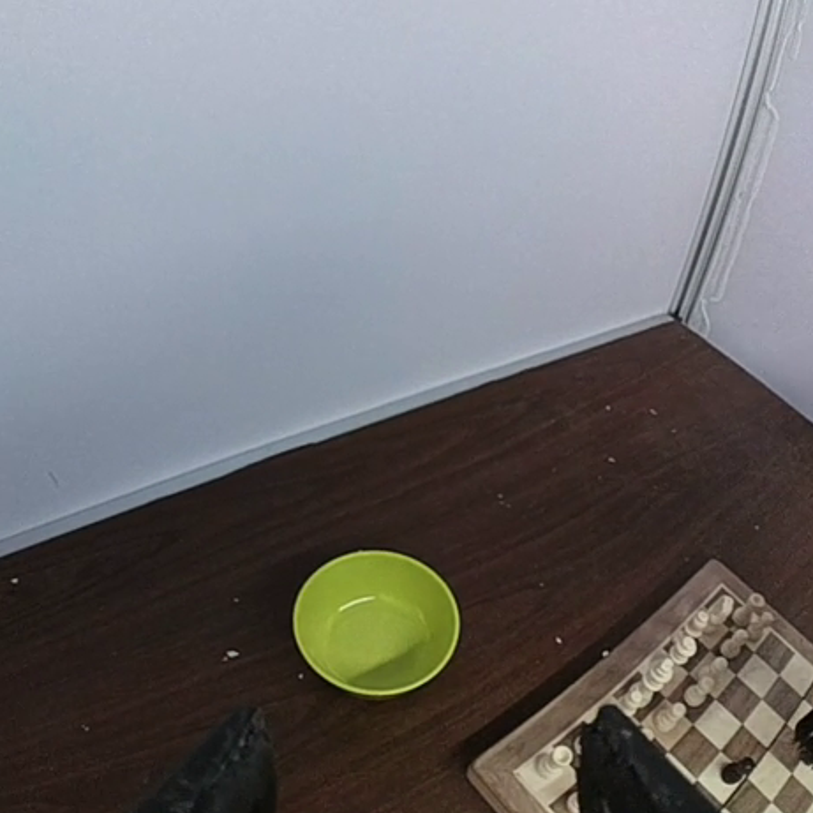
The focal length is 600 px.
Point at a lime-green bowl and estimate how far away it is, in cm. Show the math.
Position in the image: (376, 616)
Edges: (323, 675), (431, 568)
Span in pixels = sqrt((431 - 323)^2 + (675 - 568)^2) = 152 px
Actual span: about 10.9 cm
Distance from the camera = focal length * actual span / span in pixels = 600 * 10.9 / 152 = 43.0 cm
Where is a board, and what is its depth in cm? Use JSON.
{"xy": [771, 685], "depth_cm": 38.6}
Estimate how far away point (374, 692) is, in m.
0.354
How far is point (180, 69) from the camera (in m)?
0.334
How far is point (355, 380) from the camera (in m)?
0.607
